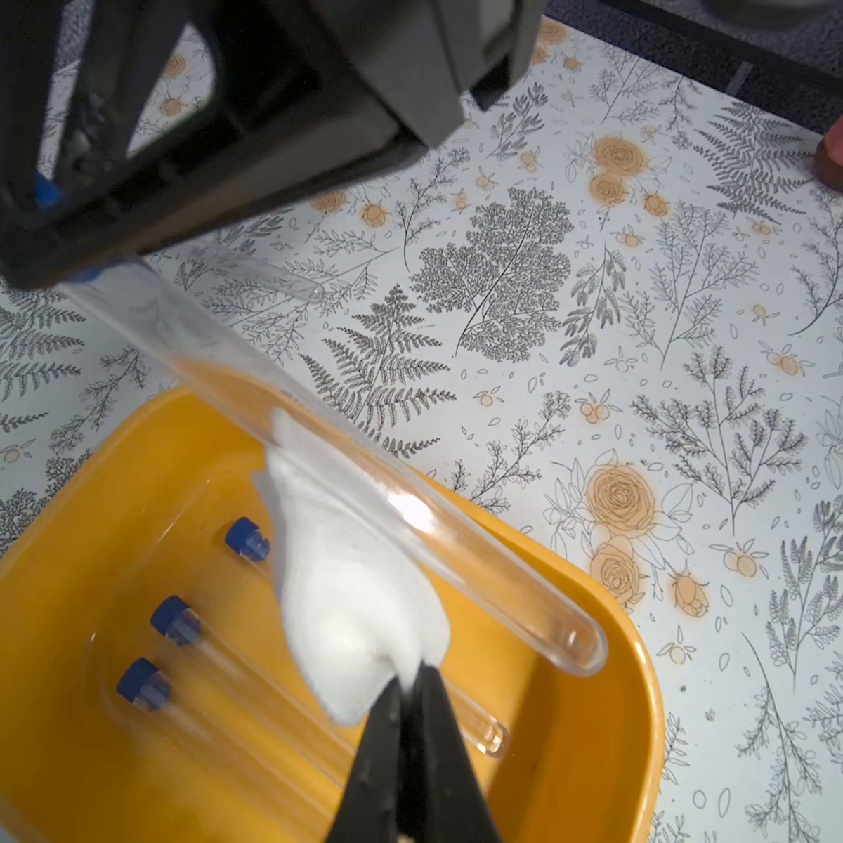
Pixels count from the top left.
How far forward along the approach axis does the yellow tray seen at x=50, y=584 sit relative to the gripper's fingertips?
A. 8.3cm
B. 4.5cm
C. 2.5cm
Answer:
A
Do I correct left or right to get aligned with the yellow tray seen at x=50, y=584?
A. left
B. right
Answer:
A
